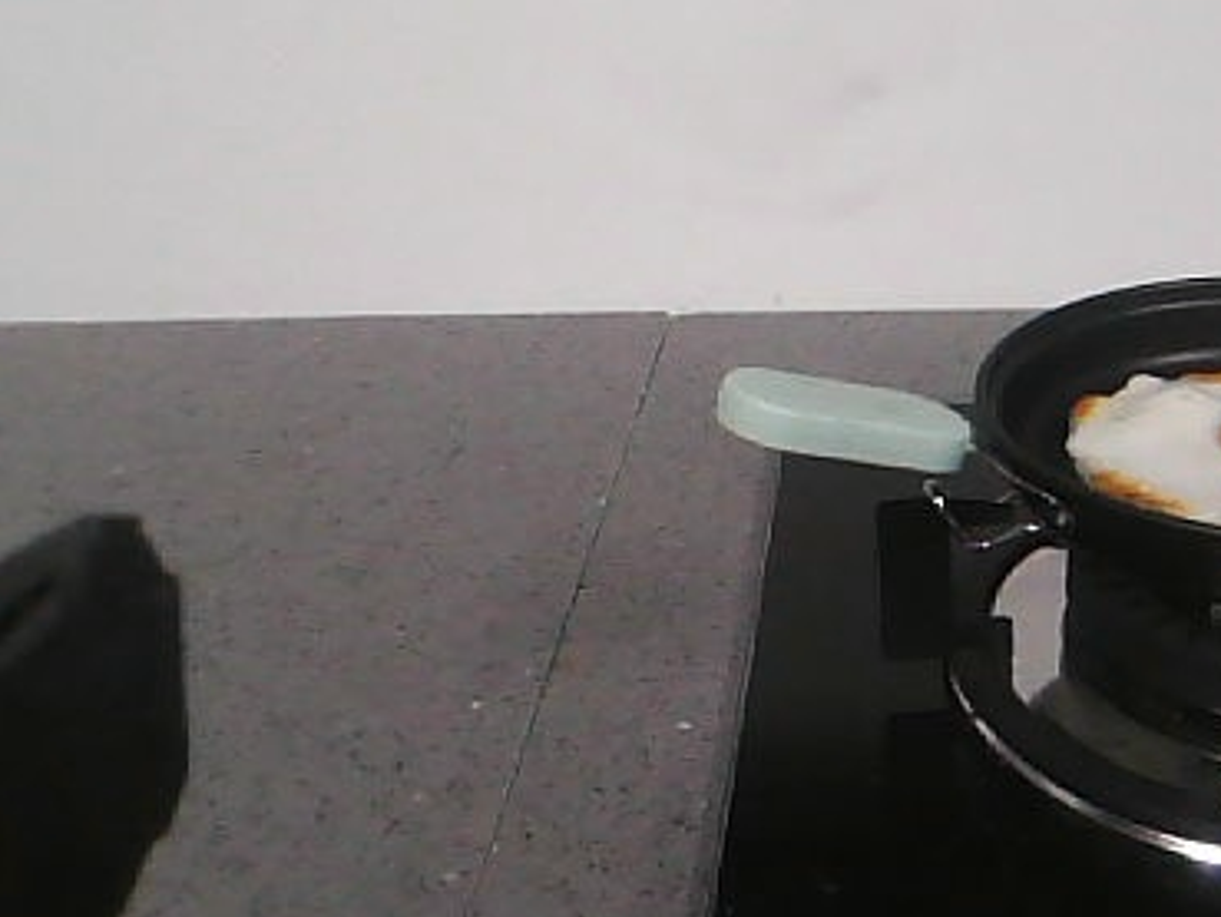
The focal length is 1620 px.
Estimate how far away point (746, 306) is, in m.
0.745
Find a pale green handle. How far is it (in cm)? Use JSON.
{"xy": [815, 415], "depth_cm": 38.8}
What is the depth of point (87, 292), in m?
0.757
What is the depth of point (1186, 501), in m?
0.423
